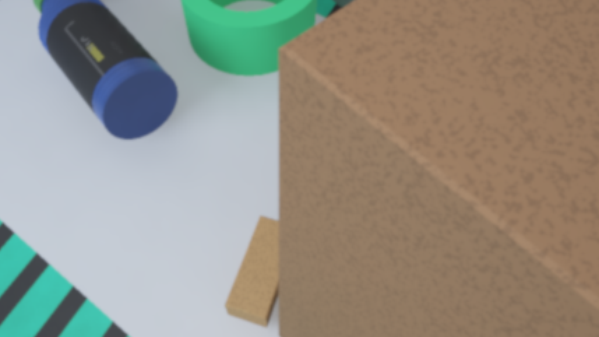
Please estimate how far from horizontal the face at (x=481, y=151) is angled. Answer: 0°
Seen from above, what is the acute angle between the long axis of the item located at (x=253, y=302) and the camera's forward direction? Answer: 14°
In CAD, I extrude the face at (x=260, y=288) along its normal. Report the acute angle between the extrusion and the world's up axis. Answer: 0°
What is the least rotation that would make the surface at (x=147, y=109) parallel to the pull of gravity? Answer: 0°
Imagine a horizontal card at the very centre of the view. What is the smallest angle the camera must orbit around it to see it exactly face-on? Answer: 33°
